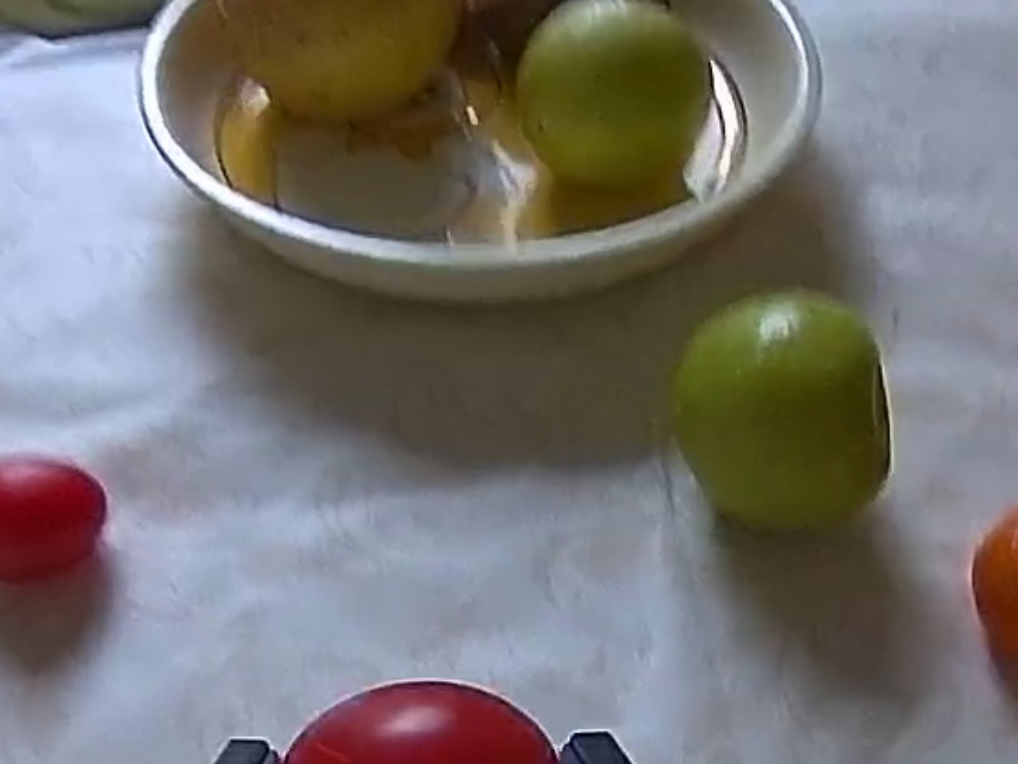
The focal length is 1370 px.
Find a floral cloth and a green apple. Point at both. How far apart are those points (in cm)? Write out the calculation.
Floral cloth: at (240, 504), depth ≈ 32.2 cm
Green apple: at (610, 87), depth ≈ 35.0 cm
Difference across the image ≈ 14.3 cm
Depth difference = 35.0 - 32.2 = 2.8 cm
Straight-line distance = √(difference across the image² + depth difference²) = √(14.3² + 2.8²) = 14.6 cm
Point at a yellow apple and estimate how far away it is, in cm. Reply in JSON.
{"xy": [341, 19], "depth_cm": 36.2}
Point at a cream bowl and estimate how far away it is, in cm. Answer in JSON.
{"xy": [744, 174], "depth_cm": 34.0}
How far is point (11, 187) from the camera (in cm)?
40.5
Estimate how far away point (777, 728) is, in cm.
27.8
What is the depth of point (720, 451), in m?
0.292
